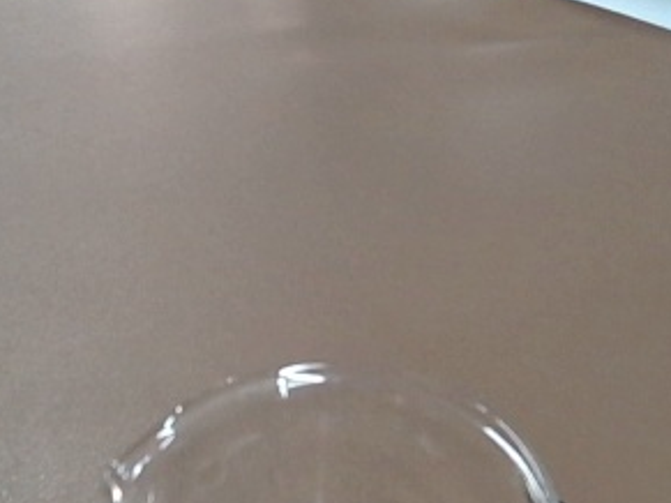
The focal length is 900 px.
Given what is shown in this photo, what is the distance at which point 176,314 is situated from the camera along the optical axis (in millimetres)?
243

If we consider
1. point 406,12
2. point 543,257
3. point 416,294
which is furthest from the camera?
point 406,12

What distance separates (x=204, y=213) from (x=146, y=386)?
91mm

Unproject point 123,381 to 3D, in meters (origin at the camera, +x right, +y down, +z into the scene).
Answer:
(-0.051, 0.031, 0.217)

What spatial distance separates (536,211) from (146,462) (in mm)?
170

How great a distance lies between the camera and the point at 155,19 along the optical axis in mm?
502

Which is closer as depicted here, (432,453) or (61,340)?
(432,453)

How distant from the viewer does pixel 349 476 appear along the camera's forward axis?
0.188 metres

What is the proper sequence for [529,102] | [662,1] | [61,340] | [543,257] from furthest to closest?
[662,1], [529,102], [543,257], [61,340]

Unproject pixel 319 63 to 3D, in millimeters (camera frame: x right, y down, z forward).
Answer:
(-8, -94, 442)

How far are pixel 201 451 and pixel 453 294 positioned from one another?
0.313ft

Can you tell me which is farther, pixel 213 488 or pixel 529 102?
pixel 529 102

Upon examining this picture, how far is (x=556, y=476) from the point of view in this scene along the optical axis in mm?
196

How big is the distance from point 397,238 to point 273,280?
48 millimetres

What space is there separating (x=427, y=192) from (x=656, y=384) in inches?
4.57

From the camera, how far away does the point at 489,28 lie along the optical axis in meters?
0.502

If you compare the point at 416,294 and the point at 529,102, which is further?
the point at 529,102

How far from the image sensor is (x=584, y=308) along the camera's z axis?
0.256 m

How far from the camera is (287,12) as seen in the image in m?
0.526

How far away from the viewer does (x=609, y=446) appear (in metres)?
0.205

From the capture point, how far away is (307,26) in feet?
1.646

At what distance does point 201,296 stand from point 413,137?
0.466ft

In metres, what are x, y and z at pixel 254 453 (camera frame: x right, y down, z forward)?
(-0.017, 0.042, 0.192)
